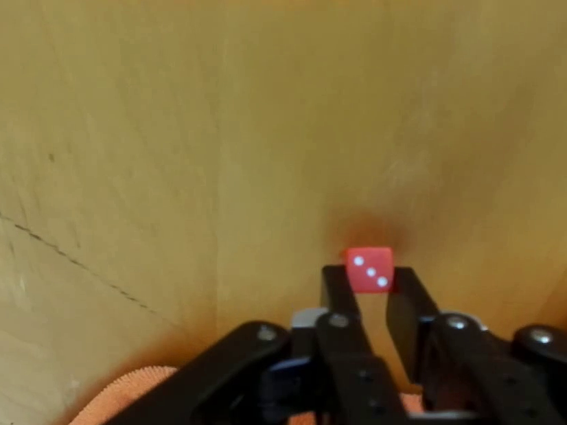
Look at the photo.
(1) Measure the width of the red die at [371, 268] from the image. Measure in centimeters. Digits only.
Solution: 1.6
(2) Depth of the red die at [371, 268] from the viewer? Measure in centimeters. Digits only.
Solution: 16.7
